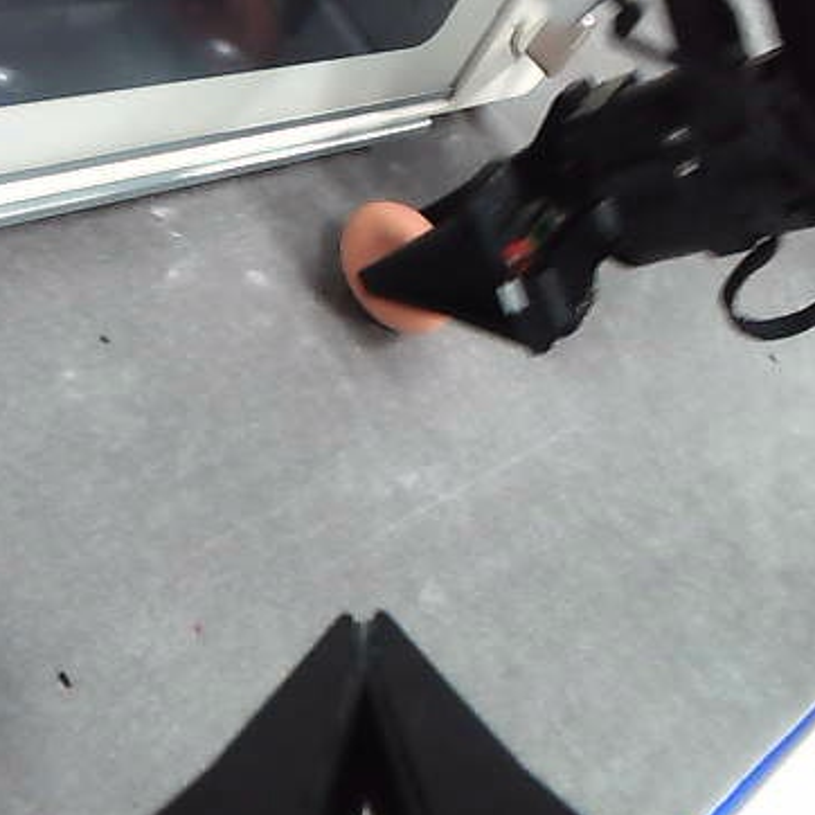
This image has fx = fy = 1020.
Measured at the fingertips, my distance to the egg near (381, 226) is 11.9 in.
